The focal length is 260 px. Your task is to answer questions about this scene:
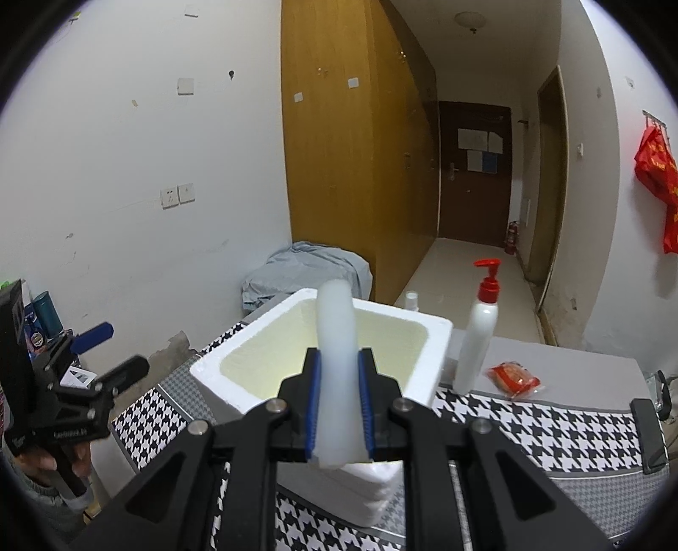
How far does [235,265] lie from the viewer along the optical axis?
132.1 centimetres

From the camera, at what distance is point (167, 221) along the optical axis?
0.91 m

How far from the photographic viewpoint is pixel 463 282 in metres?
2.32

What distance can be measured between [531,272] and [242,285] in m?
2.70

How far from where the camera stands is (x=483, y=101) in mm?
2426

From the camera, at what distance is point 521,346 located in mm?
404

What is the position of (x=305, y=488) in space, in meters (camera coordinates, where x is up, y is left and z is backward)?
(-0.175, 0.029, -0.176)

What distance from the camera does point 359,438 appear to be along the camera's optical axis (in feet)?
0.31

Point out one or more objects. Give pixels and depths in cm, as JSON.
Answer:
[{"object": "white pump bottle", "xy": [479, 339], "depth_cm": 28.8}, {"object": "white foam tube", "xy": [335, 313], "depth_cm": 14.0}, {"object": "white foam box", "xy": [432, 339], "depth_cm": 21.3}, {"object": "small bottle", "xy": [411, 301], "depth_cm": 35.6}, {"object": "red packet", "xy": [513, 379], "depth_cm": 31.4}]

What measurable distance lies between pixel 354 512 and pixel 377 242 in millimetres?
1400

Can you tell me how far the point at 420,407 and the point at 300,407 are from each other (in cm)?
4.0

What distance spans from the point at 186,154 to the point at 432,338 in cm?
121.0

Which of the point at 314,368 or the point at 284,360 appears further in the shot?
the point at 284,360

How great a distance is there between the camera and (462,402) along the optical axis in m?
0.32

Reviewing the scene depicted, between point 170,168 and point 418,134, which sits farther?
point 418,134

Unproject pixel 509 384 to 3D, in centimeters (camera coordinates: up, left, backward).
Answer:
(-14.4, -25.6, -31.0)

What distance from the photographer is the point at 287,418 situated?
0.08m

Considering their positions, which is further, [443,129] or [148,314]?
[443,129]
